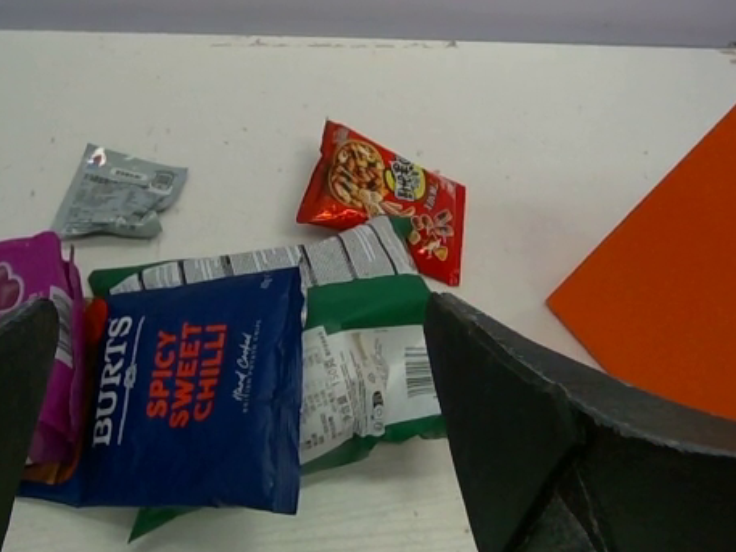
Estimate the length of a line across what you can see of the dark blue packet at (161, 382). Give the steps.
Actual size ~ 12.6 cm
Edges: (159, 504), (164, 290)
Size in the image = sqrt((164 - 159)**2 + (504 - 290)**2) = 214 px
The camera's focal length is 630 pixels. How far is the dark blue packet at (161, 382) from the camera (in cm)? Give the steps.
Depth = focal length * actual size / size in the image = 630 * 12.6 / 214 = 37.1 cm
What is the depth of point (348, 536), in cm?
37.9
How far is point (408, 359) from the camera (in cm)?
40.0
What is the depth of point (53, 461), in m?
0.36
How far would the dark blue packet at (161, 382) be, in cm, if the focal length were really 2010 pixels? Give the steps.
Depth = focal length * actual size / size in the image = 2010 * 12.6 / 214 = 118.3 cm
